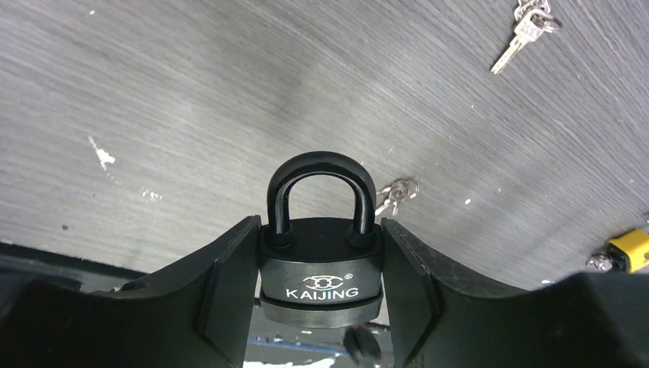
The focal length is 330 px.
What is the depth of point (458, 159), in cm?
25.7
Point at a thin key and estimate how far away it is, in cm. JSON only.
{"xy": [528, 31], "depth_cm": 19.6}
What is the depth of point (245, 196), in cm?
24.1
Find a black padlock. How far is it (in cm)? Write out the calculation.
Location: (318, 252)
Edge pixels: (320, 152), (320, 327)
Span in pixels = 327 - 152 = 175 px
Physical span ≈ 7.3 cm
Distance = focal length * physical span / span in pixels = 330 * 7.3 / 175 = 13.8 cm
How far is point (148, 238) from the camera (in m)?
0.25
